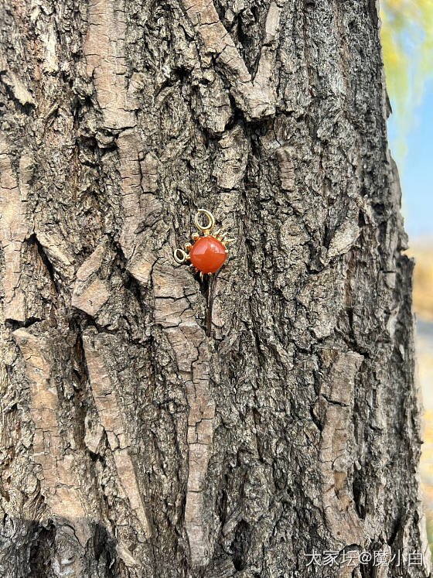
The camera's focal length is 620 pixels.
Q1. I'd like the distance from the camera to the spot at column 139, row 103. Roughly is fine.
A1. approx. 187 mm

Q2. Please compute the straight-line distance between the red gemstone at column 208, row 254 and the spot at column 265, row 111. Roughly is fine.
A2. approx. 47 mm

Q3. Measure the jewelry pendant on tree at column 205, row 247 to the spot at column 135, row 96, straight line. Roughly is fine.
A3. approx. 50 mm

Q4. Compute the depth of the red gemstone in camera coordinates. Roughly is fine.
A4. approx. 186 mm

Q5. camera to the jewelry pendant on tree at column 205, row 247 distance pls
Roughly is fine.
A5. approx. 185 mm

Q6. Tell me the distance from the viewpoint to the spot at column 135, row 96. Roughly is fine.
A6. approx. 186 mm

